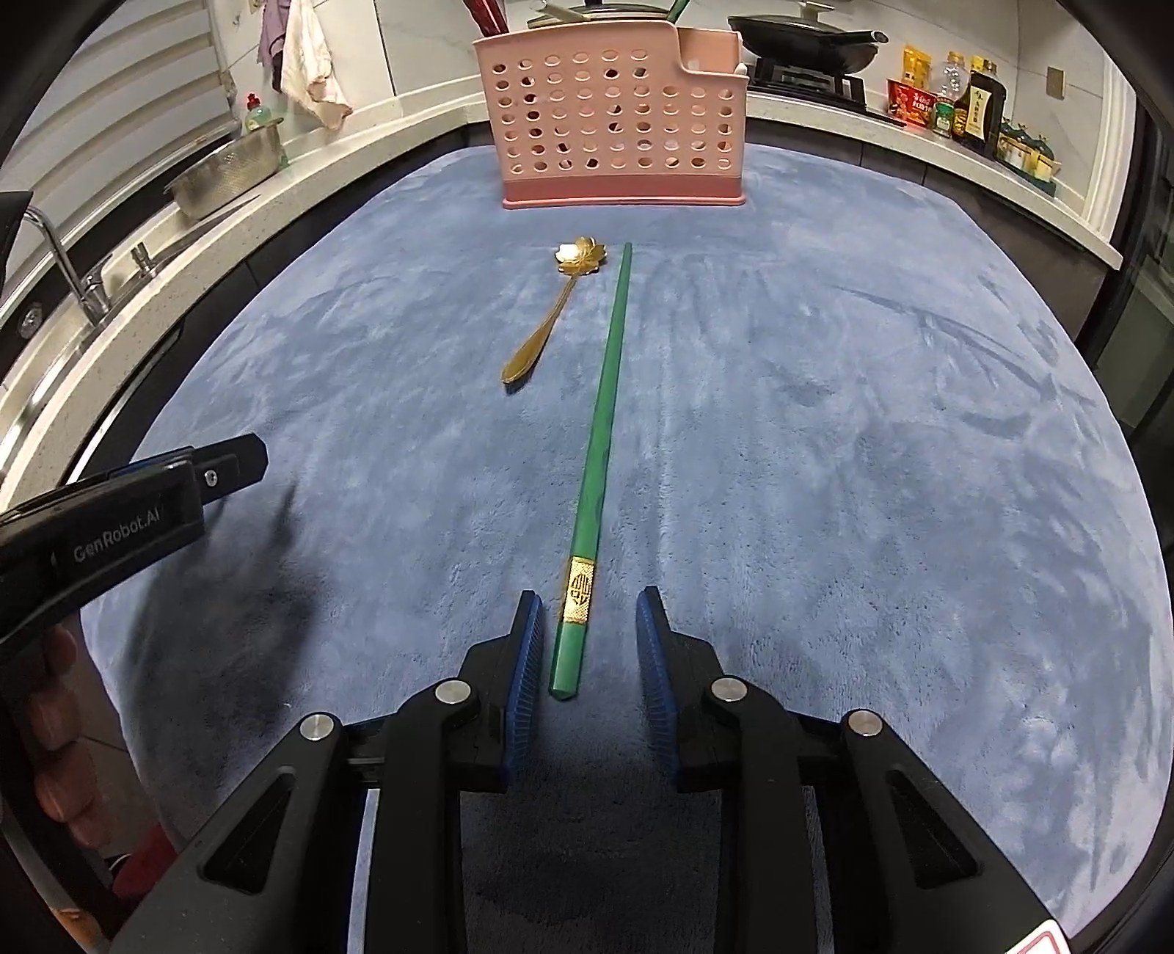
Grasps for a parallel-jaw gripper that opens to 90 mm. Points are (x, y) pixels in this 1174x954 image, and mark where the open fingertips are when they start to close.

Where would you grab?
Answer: [[541, 280], [618, 244]]

